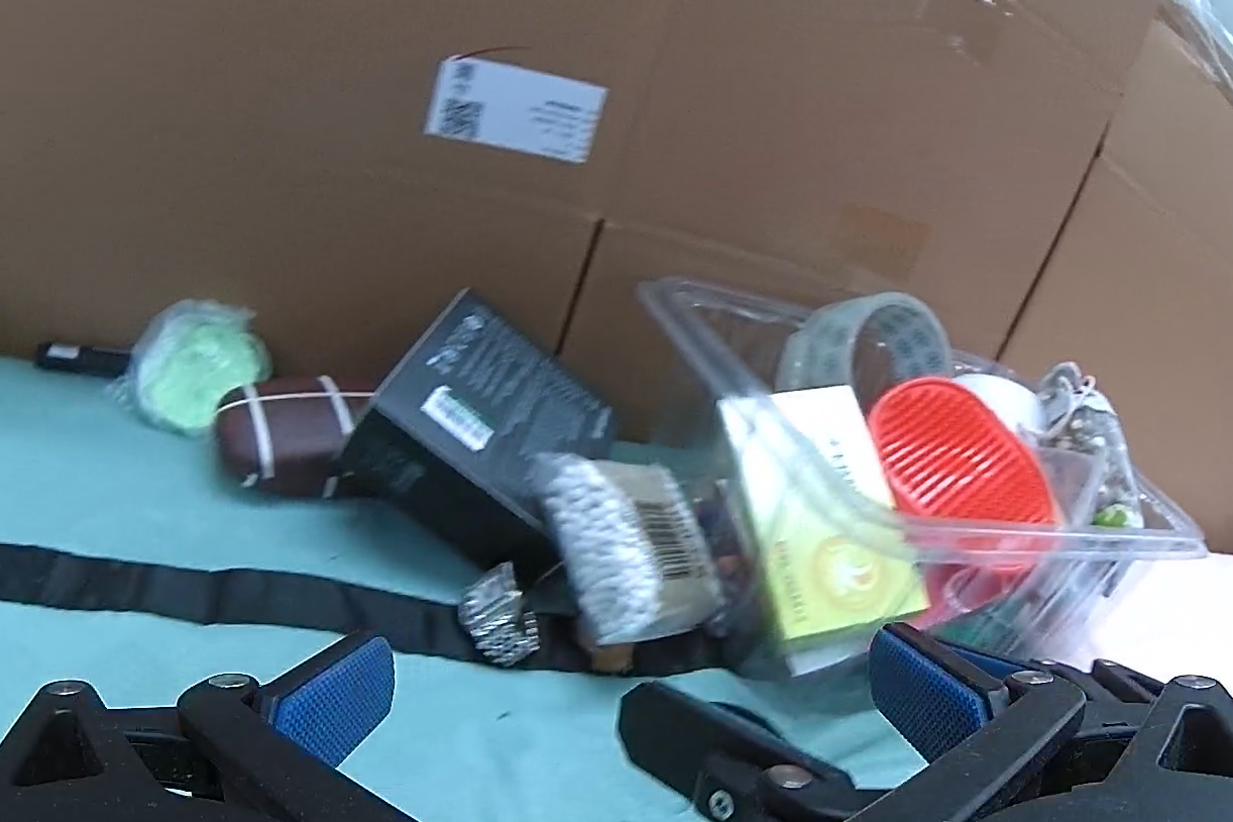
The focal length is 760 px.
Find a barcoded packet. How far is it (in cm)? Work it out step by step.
Position in the image: (636, 548)
Endpoints: (601, 460), (663, 636)
Size in pixels = √((663 − 601)² + (636 − 460)²) = 187 px
Real size ≈ 7.6 cm
Depth = focal length × real size ÷ size in pixels = 760 × 7.6 ÷ 187 = 30.9 cm
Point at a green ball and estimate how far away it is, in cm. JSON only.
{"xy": [202, 367], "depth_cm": 33.7}
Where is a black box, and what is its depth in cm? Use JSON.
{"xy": [484, 417], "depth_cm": 31.5}
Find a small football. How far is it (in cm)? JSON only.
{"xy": [288, 437], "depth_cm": 30.8}
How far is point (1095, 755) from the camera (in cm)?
8.2
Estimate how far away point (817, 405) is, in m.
0.360
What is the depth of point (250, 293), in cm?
35.2
